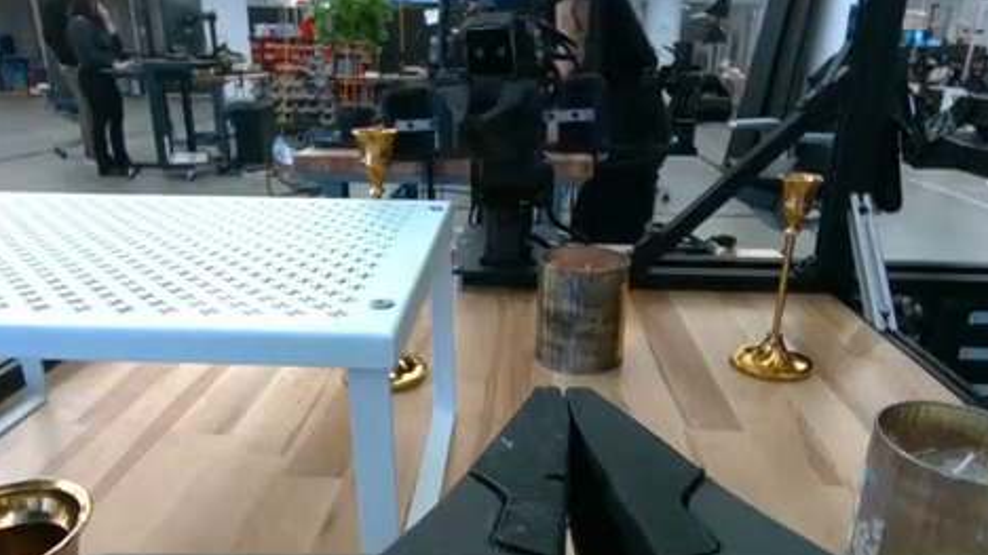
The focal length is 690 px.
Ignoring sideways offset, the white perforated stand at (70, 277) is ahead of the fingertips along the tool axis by 18.9 cm.
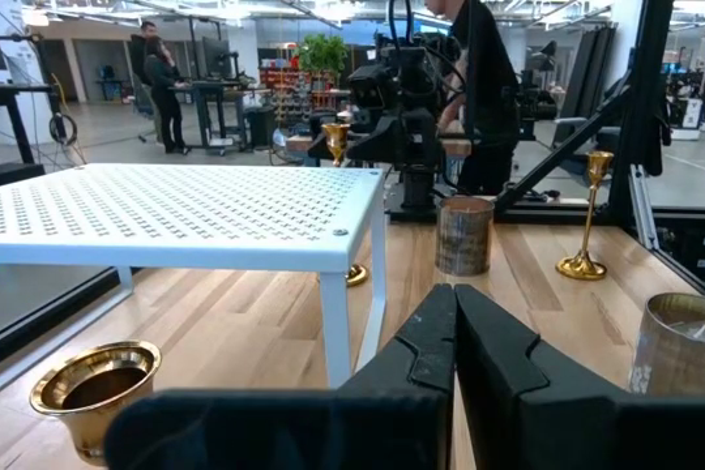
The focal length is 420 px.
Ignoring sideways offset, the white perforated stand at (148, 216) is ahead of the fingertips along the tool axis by 18.9 cm.
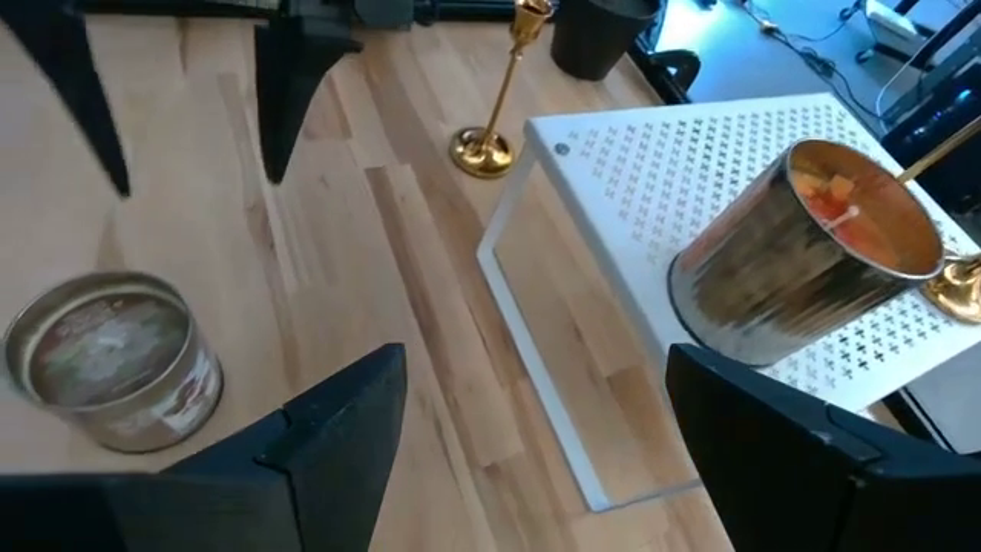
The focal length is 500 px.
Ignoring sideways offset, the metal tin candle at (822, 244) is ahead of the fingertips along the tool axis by 8.7 cm.
